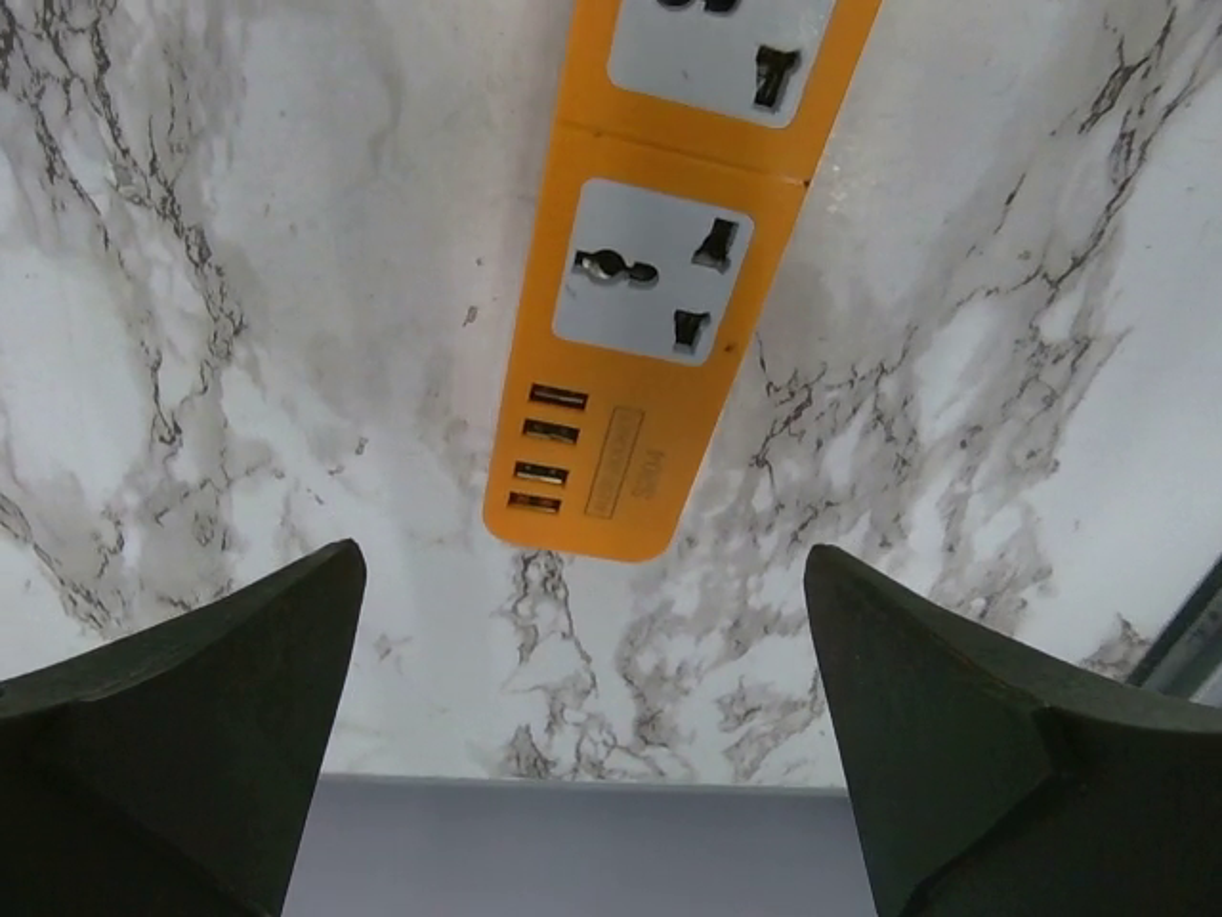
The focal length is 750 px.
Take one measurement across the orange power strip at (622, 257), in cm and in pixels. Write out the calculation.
Real size: about 4.8 cm
Opposite edges: (533, 241), (770, 285)
Size in pixels = sqrt((770 - 533)^2 + (285 - 241)^2) = 241 px
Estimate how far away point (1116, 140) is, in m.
0.163
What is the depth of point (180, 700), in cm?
8.7
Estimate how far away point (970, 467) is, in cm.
21.9
